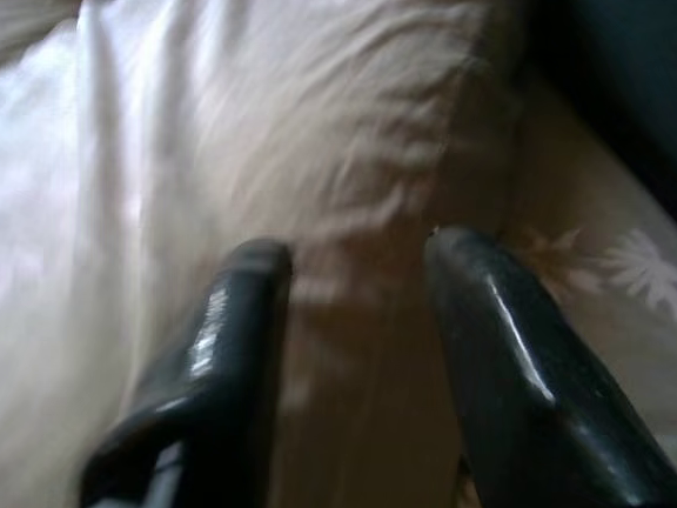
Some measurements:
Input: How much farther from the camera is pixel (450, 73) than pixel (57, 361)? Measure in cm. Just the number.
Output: 10.5
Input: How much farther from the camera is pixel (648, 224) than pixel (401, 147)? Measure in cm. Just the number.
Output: 10.7
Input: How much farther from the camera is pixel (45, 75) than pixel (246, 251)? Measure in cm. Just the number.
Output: 23.2
